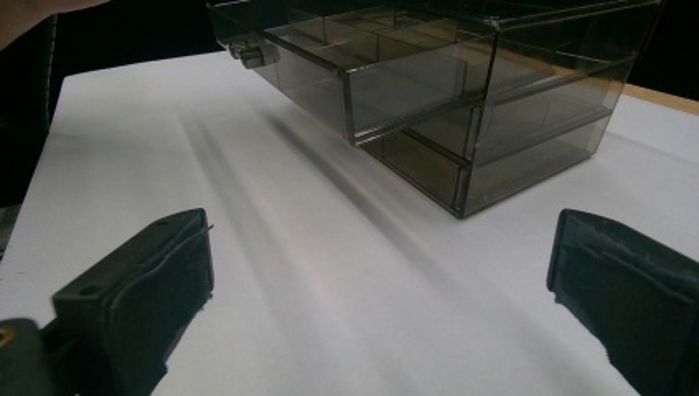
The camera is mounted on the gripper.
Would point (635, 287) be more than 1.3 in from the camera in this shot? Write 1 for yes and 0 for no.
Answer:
1
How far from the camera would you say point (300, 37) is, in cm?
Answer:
~30.7 cm
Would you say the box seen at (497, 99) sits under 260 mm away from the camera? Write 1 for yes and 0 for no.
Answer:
1
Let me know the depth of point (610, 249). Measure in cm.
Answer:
~7.1 cm
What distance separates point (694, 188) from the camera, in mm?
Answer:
~226 mm
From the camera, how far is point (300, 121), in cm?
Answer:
~33.0 cm
